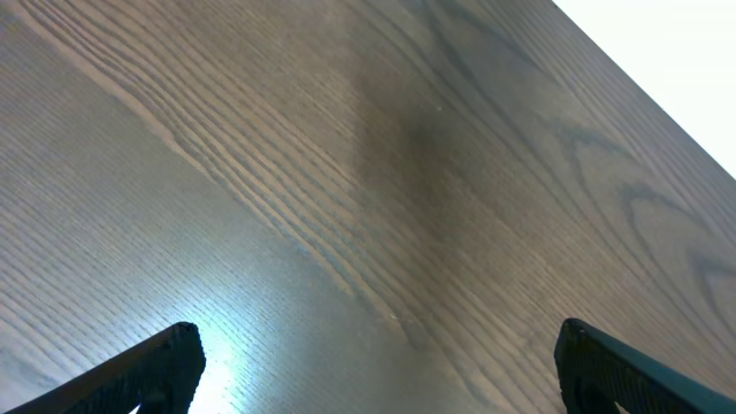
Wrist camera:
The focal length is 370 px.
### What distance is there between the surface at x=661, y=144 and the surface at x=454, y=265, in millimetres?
around 263 millimetres

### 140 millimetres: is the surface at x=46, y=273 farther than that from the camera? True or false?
true

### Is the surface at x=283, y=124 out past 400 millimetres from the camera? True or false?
false

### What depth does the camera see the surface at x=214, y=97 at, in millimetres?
around 320 millimetres

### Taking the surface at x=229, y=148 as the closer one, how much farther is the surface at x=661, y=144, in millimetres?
around 71 millimetres

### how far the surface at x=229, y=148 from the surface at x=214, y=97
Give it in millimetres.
around 47 millimetres

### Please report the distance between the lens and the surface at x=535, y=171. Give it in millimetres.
around 364 millimetres

